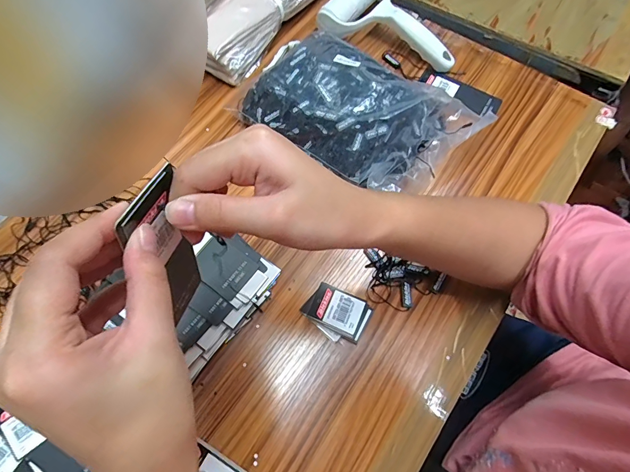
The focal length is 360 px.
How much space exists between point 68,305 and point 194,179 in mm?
75

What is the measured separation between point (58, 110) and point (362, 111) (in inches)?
14.19

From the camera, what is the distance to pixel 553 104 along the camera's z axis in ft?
1.57

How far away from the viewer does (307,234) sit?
0.600ft

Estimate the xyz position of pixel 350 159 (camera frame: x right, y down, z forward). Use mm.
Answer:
(40, -87, 409)

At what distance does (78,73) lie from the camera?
427 mm

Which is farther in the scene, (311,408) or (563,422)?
(311,408)

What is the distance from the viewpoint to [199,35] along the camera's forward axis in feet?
1.58

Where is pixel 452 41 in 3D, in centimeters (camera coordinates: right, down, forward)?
(19.9, -28.3, 52.6)

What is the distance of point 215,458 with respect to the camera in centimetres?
30.5

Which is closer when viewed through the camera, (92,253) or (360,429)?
(92,253)

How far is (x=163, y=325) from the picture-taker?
0.518ft

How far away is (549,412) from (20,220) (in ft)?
1.76

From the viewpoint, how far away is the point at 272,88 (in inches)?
16.57

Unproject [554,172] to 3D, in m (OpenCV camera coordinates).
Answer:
(0.288, -0.077, 0.438)

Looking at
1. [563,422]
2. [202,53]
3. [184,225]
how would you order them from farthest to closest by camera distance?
[202,53]
[563,422]
[184,225]

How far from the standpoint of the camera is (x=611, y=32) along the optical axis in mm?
516

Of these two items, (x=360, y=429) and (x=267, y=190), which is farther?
(x=360, y=429)

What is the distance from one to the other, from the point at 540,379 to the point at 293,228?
15.64 inches

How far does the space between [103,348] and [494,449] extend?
287mm

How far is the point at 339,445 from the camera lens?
0.33m

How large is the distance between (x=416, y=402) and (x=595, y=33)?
0.57m

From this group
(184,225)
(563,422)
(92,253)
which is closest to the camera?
(92,253)
